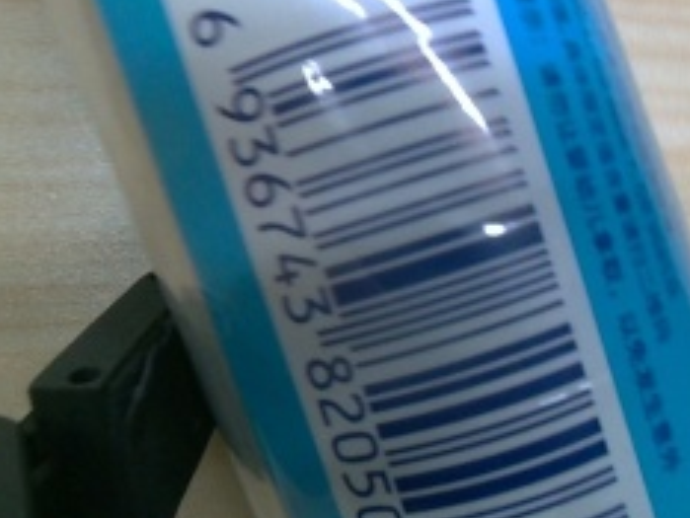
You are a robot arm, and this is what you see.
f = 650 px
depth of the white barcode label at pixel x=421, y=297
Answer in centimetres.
5.6

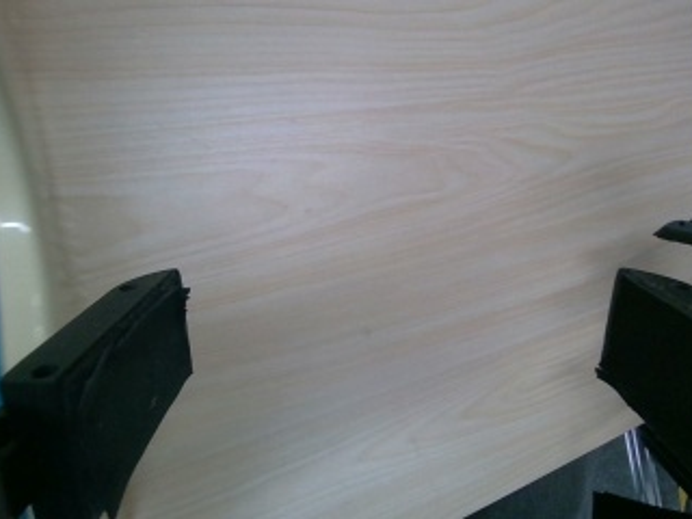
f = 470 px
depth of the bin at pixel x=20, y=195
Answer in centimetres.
11.0

